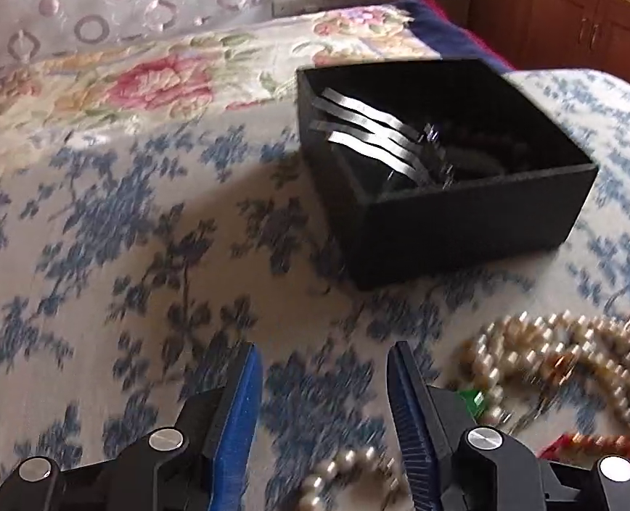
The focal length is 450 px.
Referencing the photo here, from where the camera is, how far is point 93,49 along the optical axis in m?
1.691

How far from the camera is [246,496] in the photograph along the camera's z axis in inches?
5.74

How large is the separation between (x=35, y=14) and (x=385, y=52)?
1.545m

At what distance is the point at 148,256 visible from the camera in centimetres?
22.7

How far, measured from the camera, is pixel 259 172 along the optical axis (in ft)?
0.896

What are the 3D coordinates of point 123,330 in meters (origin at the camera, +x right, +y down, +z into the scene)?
(-0.090, 0.036, 0.196)

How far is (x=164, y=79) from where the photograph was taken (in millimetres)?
1014

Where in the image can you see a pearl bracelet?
(356,505)

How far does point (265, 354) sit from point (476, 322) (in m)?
0.097

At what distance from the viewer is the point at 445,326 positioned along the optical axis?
0.195 metres

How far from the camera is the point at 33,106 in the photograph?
0.931m

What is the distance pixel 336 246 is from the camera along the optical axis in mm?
229

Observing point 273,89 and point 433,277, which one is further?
point 273,89

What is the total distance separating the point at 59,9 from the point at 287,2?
3.499ft

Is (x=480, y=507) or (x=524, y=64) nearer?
(x=480, y=507)

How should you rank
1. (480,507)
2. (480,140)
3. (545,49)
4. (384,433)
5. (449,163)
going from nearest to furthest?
(480,507)
(384,433)
(449,163)
(480,140)
(545,49)

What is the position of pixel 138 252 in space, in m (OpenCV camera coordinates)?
(-0.096, -0.001, 0.230)

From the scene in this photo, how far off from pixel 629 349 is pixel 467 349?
0.086 metres
